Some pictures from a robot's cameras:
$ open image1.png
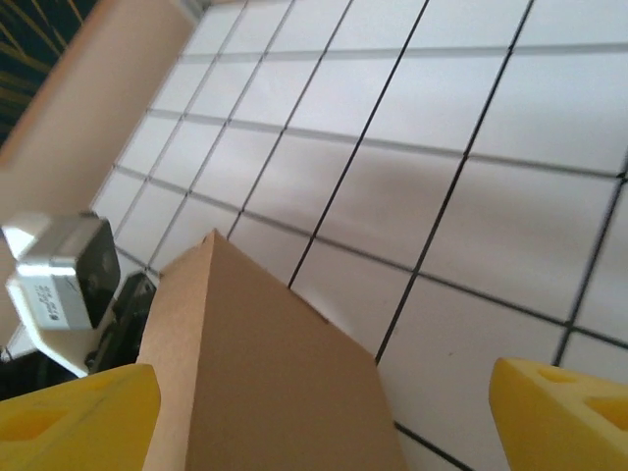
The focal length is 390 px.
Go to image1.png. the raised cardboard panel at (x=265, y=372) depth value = 146 mm.
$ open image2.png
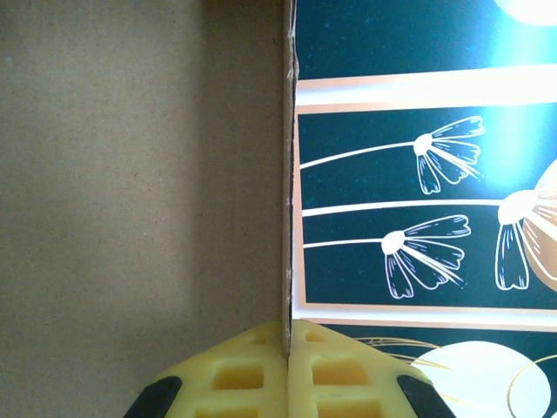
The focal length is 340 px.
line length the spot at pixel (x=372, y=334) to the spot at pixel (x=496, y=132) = 366 mm.
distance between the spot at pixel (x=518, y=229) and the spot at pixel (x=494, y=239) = 32 mm.
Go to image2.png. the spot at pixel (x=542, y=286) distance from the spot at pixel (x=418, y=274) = 182 mm.
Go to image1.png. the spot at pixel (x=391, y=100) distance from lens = 357 mm.
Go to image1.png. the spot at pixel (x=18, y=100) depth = 539 mm.
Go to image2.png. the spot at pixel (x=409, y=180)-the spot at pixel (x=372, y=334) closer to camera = The spot at pixel (x=409, y=180).
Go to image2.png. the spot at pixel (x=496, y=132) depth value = 437 mm.
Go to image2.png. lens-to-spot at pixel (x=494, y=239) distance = 492 mm.
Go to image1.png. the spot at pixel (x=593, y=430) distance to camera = 60 mm.
